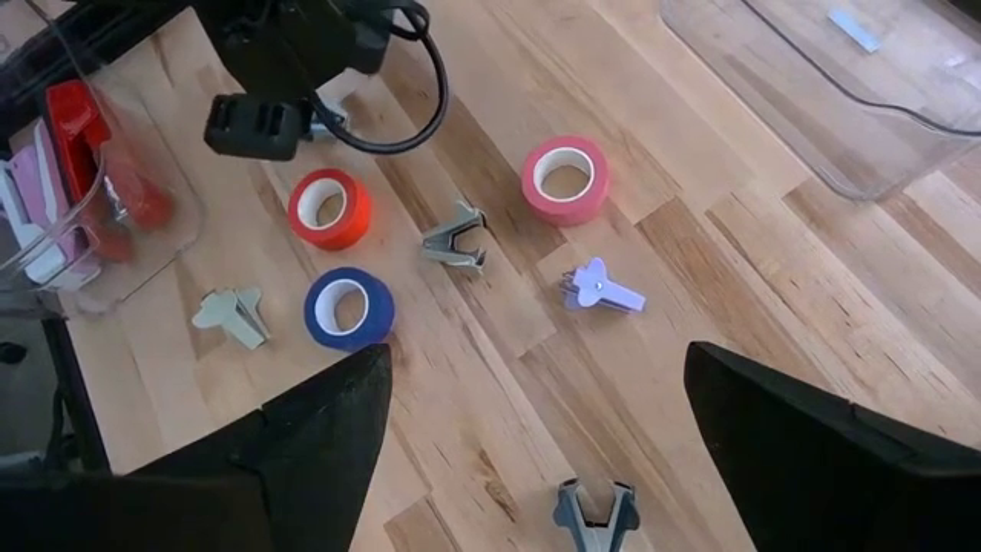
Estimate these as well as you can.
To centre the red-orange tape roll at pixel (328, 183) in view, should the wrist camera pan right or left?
left

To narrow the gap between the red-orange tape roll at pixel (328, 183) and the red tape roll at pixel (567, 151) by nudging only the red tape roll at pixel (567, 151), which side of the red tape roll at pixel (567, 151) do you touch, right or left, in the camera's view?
right

